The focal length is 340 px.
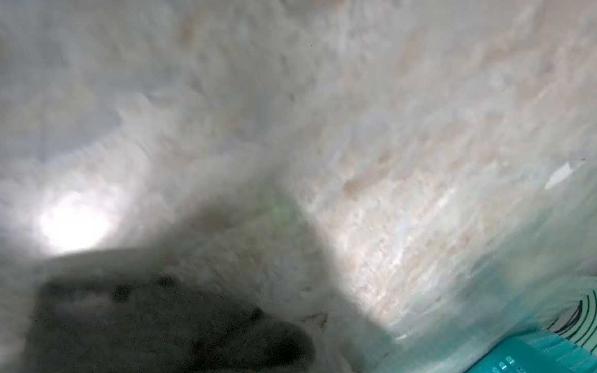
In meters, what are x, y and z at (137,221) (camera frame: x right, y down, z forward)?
(-0.033, 0.007, 0.065)

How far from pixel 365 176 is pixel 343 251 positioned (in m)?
0.029

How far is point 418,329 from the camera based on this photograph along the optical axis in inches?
9.24

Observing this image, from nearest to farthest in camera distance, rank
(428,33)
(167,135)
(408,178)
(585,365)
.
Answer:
(167,135)
(428,33)
(408,178)
(585,365)

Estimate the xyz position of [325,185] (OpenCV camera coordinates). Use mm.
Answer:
(6, 0, 94)

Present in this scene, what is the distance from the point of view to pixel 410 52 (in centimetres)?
8.6

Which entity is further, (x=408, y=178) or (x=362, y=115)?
(x=408, y=178)

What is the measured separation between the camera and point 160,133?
59 millimetres

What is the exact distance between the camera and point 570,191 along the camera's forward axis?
21.8 cm

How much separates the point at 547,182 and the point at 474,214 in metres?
0.048

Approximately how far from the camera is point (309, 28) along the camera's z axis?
0.067m

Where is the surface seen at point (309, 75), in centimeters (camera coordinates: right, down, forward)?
(0.1, -2.0, 7.2)

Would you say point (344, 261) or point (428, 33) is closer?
point (428, 33)

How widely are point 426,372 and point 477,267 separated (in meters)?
0.182

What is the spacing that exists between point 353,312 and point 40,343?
0.125 meters

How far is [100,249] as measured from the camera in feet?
0.206

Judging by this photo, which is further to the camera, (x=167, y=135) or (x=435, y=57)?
(x=435, y=57)

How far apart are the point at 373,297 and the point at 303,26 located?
123 millimetres

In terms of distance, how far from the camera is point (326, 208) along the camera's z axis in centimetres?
10.0

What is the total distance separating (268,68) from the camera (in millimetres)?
65

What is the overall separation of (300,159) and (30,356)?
0.076 meters

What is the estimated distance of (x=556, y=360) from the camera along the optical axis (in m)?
0.434

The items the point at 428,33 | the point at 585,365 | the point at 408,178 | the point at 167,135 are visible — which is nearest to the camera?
the point at 167,135
